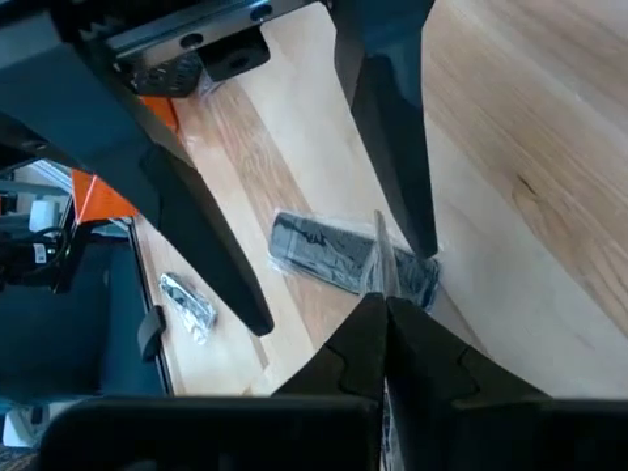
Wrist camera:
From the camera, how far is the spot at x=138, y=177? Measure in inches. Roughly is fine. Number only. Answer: 4
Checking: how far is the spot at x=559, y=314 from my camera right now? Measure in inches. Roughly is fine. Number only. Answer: 6
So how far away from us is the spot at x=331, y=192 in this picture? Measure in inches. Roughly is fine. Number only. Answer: 10
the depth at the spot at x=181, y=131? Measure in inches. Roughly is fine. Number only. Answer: 16
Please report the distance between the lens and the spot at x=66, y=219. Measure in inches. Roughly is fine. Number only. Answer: 26
